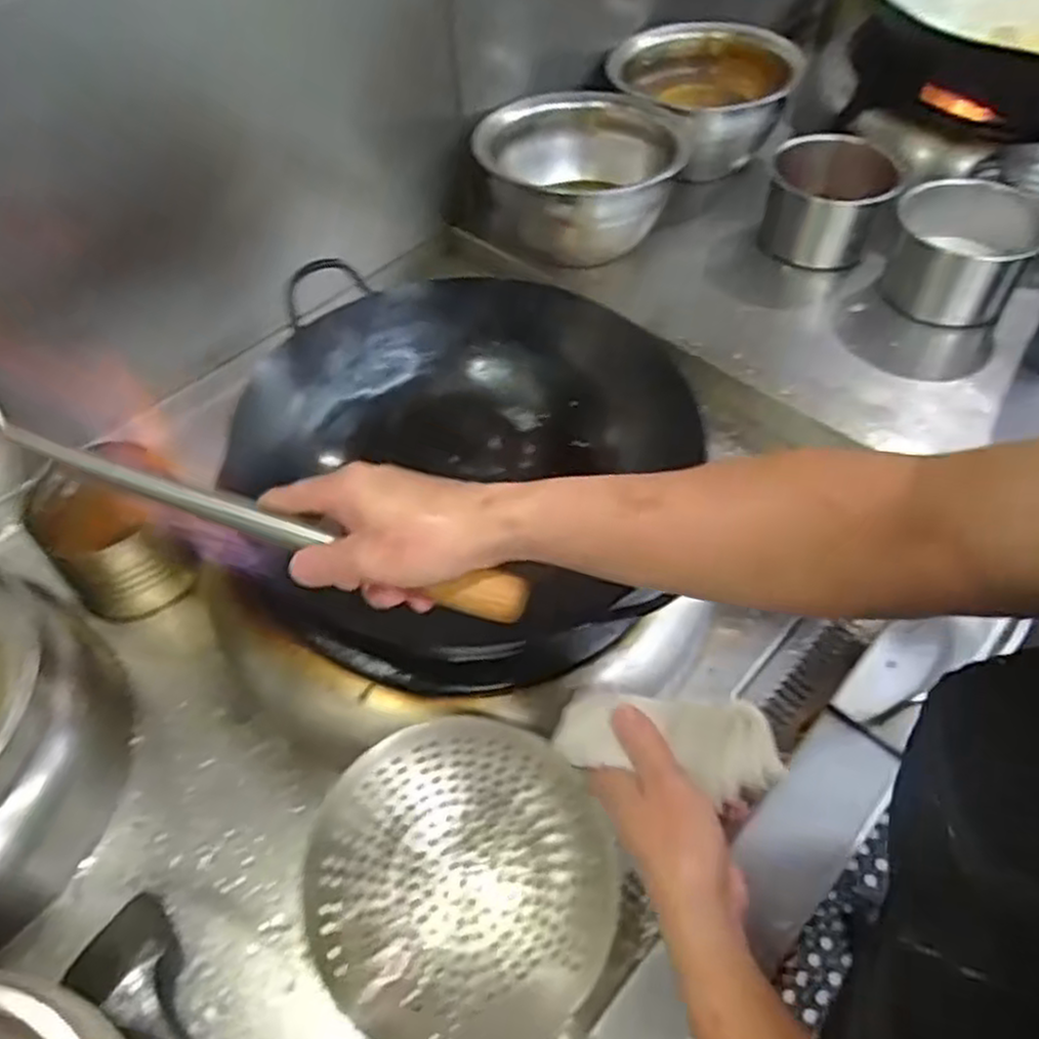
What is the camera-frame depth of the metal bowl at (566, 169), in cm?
110.6
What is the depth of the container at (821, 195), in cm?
111.1
